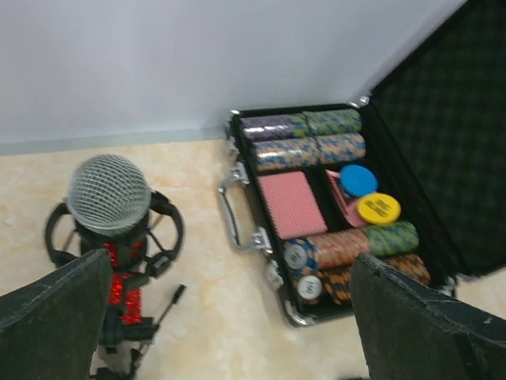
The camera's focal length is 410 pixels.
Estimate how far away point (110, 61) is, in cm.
47.7
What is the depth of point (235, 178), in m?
0.515
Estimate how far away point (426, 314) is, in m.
0.090
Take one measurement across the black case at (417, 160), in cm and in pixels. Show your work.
Physical size ≈ 29.6 cm
Endpoints: (379, 83), (474, 277)
Size in pixels = √((474 − 379)² + (277 − 83)²) = 216 px
